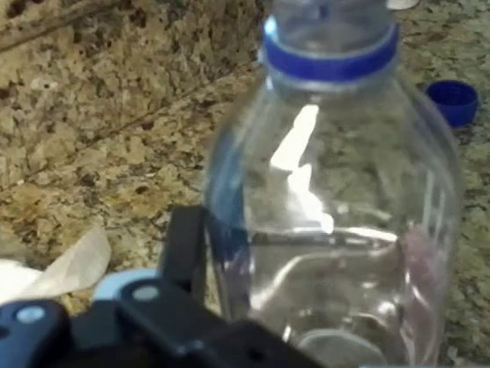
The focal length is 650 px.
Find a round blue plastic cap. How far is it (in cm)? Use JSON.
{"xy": [454, 95], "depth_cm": 38.9}
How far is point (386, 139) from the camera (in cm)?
15.4
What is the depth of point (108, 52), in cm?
35.7
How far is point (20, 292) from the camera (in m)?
0.283
